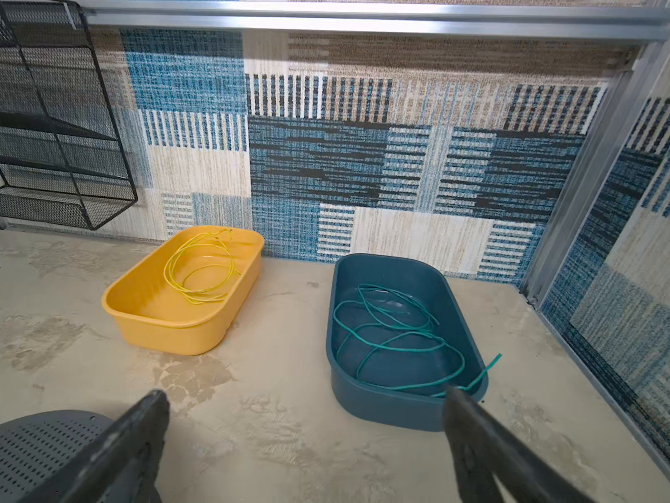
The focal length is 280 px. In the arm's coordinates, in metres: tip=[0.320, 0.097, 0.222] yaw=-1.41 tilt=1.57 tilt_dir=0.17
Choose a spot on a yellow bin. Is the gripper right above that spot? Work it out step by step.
Yellow bin: pixel (166, 323)
Where the gripper would land: below the picture
Gap right in the picture ≈ -0.153 m
Gap up in the picture ≈ 0.194 m
Picture right, in the arm's axes = (cos(yaw), sin(yaw)) = (cos(-1.41), sin(-1.41)) = (0.160, -0.987)
Picture up, in the arm's axes = (-sin(yaw), cos(yaw)) = (0.987, 0.160)
Move = gap right × picture right + gap up × picture up = -0.153 × (0.160, -0.987) + 0.194 × (0.987, 0.160) = (0.167, 0.182) m
Target = tip + move = (0.320, 0.097) + (0.167, 0.182) = (0.487, 0.279) m
Distance to move = √(0.167² + 0.182²) = 0.247 m
Lined up (within 0.02 m)? 0.247 ≥ 0.02, so no
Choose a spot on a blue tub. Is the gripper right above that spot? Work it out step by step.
Blue tub: pixel (409, 409)
Where the gripper would land: below the picture
Gap right in the picture ≈ 0.107 m
Gap up in the picture ≈ 0.114 m
Picture right, in the arm's axes = (cos(yaw), sin(yaw)) = (cos(-1.41), sin(-1.41)) = (0.160, -0.987)
Picture up, in the arm's axes = (-sin(yaw), cos(yaw)) = (0.987, 0.160)
Move = gap right × picture right + gap up × picture up = 0.107 × (0.160, -0.987) + 0.114 × (0.987, 0.160) = (0.130, -0.087) m
Target = tip + move = (0.320, 0.097) + (0.130, -0.087) = (0.450, 0.010) m
Distance to move = √(0.130² + (-0.087)²) = 0.156 m
Lined up (within 0.02 m)? 0.156 ≥ 0.02, so no
